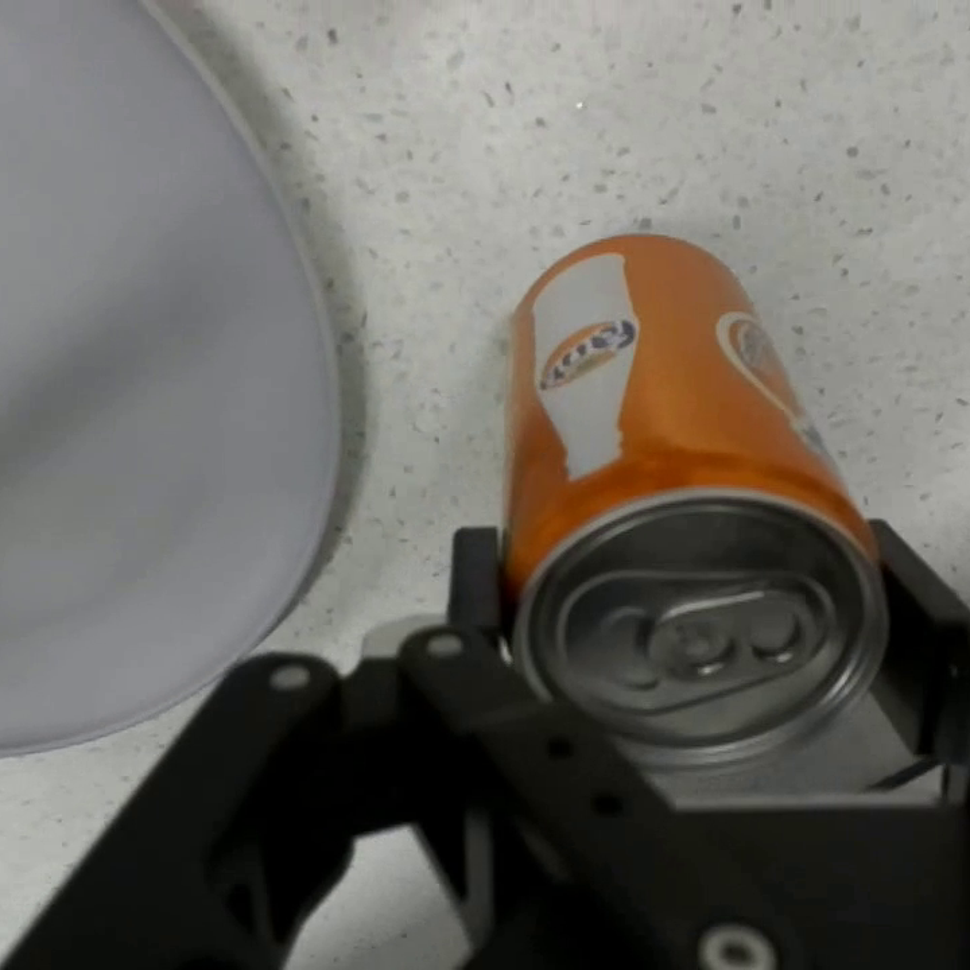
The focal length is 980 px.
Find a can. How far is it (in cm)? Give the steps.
Position in the image: (694, 584)
Opposite edges: (507, 591), (815, 430)
Apparent size = sqrt((815 - 507)^2 + (591 - 430)^2) = 348 px
True size: about 5.5 cm
Depth = focal length * true size / apparent size = 980 * 5.5 / 348 = 15.5 cm
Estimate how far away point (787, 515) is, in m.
0.139
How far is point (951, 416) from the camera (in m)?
0.261
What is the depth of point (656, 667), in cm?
15.2
